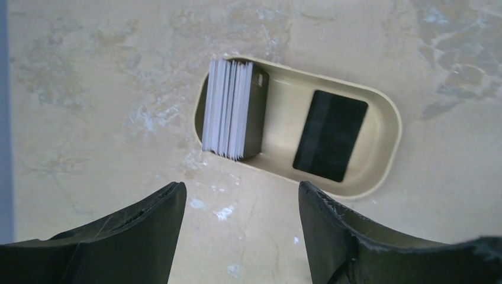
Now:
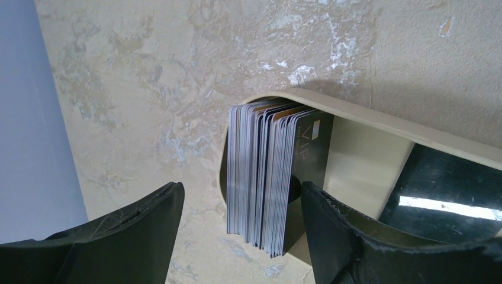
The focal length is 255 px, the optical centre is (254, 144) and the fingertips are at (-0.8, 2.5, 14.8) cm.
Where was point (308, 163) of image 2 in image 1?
[256, 102]
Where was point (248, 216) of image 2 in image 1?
[219, 138]
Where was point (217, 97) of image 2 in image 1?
[187, 76]
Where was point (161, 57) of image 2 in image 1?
[141, 49]
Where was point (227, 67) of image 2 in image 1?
[197, 55]
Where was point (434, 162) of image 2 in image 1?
[324, 101]
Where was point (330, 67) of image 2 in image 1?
[265, 54]
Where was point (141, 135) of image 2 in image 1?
[110, 113]
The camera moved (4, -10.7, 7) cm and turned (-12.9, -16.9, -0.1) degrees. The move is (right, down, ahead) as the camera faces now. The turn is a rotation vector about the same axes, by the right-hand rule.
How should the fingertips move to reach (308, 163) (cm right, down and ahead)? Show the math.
Match in image 1: (256, 102)
Lens distortion: small
Without the rotation = (256, 102) rotated by (12.9, 16.9, 0.1) degrees = (337, 36)
Disparity in y = 36 - 163 = -127 px
Pixels from centre = 36 - 144 = -108 px
Depth = (focal length * move down - pixels from centre * move ahead) / disparity = (255 * (-10.7) - (-108) * 7) / (-127) = (-2728.5 - (-756)) / (-127) = -1972.5 / (-127) = 15.5 cm
Right of the camera = (x - centre x) * depth / focal length = (308 - 254) * 15.5 / 255 = 3.3 cm
Down from the camera = (y - centre y) * depth / focal length = (163 - 144) * 15.5 / 255 = 1.2 cm
From the fingertips = (right, down, depth) - fingertips = (3.3, 1.2, 15.5) - (-0.8, 2.5, 14.8) = (4.1, -1.3, 0.7) cm
Between the fingers? maybe
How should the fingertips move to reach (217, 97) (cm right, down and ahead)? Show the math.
Match in image 1: (187, 76)
Lens distortion: small
Without the rotation = (187, 76) rotated by (12.9, 16.9, 0.1) degrees = (262, 13)
Disparity in y = 13 - 97 = -84 px
Pixels from centre = 13 - 144 = -131 px
Depth = (focal length * move down - pixels from centre * move ahead) / disparity = (255 * (-10.7) - (-131) * 7) / (-84) = (-2728.5 - (-917)) / (-84) = -1811.5 / (-84) = 21.6 cm
Right of the camera = (x - centre x) * depth / focal length = (217 - 254) * 21.6 / 255 = -3.1 cm
Down from the camera = (y - centre y) * depth / focal length = (97 - 144) * 21.6 / 255 = -4.0 cm
From the fingertips = (right, down, depth) - fingertips = (-3.1, -4.0, 21.6) - (-0.8, 2.5, 14.8) = (-2.3, -6.5, 6.8) cm
Between the fingers? no
